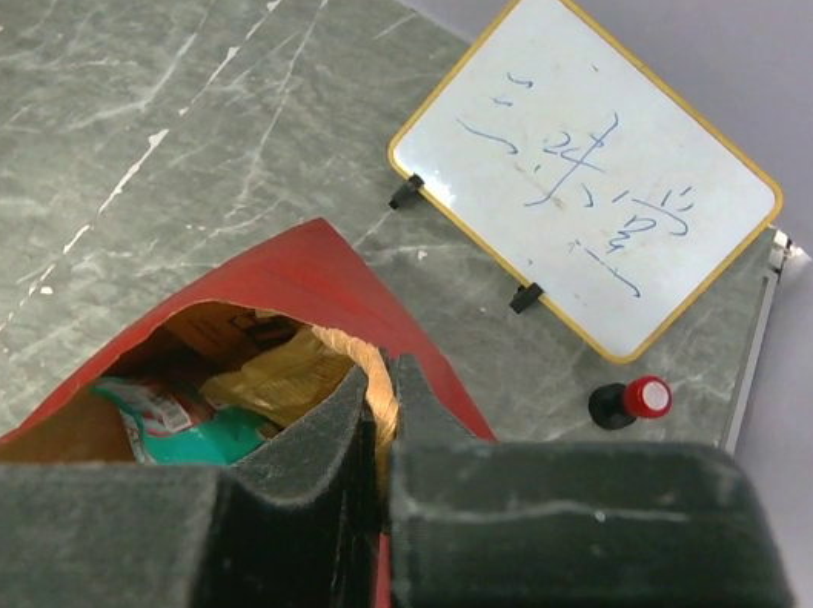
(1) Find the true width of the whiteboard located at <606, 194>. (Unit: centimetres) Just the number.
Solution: 21.0
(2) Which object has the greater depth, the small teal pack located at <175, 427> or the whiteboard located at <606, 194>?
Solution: whiteboard
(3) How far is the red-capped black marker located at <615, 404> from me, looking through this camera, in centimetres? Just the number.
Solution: 53.1
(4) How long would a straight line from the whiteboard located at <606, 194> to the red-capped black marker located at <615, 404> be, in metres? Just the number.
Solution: 0.187
